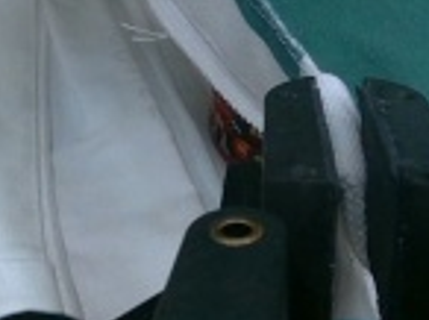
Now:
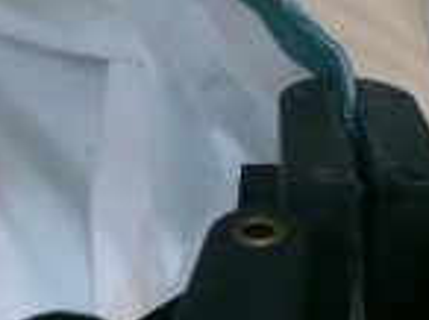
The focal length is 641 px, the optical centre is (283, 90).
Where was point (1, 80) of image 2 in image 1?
hidden
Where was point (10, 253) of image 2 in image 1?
hidden
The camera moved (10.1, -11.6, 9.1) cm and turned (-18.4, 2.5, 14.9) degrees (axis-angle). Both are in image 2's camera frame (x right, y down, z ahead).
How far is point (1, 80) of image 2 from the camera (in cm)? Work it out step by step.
In image 1: hidden, so can't triangulate
Depth by eye ≈ 20.8 cm
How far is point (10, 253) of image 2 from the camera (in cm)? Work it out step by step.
In image 1: hidden, so can't triangulate
Depth by eye ≈ 18.4 cm
